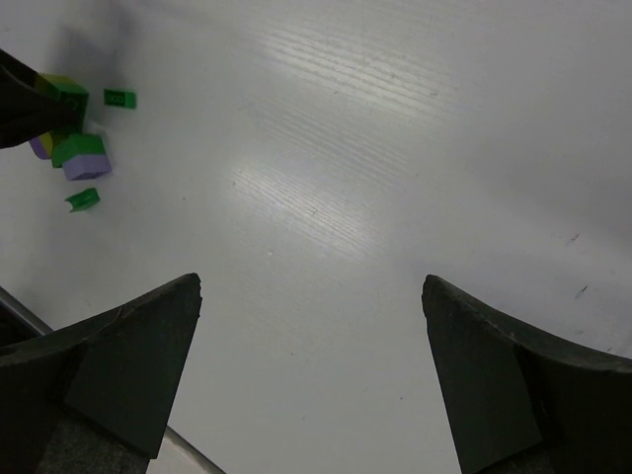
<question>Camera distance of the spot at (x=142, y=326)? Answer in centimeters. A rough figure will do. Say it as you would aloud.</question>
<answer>ten centimetres</answer>
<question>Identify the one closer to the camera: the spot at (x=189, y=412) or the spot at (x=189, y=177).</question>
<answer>the spot at (x=189, y=177)</answer>
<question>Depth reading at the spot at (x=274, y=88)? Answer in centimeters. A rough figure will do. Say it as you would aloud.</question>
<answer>thirty-two centimetres</answer>
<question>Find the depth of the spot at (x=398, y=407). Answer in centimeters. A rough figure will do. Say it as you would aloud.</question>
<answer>thirty-three centimetres</answer>
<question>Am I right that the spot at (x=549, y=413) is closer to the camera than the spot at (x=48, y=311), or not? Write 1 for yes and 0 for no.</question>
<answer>1</answer>
